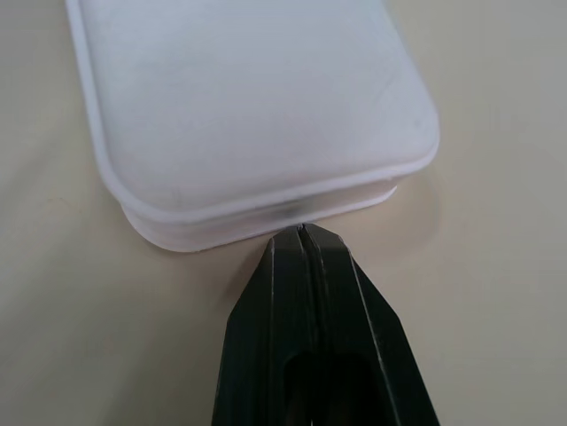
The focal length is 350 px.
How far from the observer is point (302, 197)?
8.2cm

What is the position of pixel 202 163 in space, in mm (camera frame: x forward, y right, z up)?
(78, -17, 11)

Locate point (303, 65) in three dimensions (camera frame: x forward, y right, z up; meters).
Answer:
(0.094, 0.007, 0.040)

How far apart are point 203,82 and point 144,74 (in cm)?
1.4

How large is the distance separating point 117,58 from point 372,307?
0.269ft

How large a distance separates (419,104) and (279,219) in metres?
0.050

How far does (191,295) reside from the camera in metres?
0.093

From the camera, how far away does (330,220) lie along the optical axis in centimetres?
10.5

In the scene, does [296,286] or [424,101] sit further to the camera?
[424,101]

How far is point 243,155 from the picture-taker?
7.9 centimetres

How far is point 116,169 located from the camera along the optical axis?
75 millimetres

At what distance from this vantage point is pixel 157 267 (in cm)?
9.4

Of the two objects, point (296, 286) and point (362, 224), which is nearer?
point (296, 286)

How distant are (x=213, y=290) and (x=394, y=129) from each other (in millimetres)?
64

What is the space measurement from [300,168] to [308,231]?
1.5 centimetres

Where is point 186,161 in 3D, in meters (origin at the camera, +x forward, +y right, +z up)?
(0.078, -0.021, 0.012)

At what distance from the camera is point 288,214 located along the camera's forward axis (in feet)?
0.306

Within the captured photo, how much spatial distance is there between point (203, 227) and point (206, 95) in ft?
0.107

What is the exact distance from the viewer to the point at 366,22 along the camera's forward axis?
0.103 metres

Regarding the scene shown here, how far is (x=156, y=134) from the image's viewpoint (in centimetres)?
8.1

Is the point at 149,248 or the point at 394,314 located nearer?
the point at 394,314
